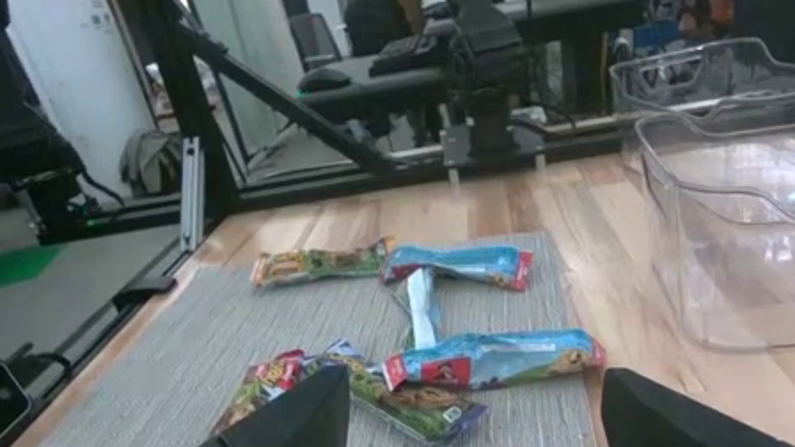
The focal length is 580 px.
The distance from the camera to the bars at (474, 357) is 33.7 cm.
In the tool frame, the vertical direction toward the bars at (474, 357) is down.
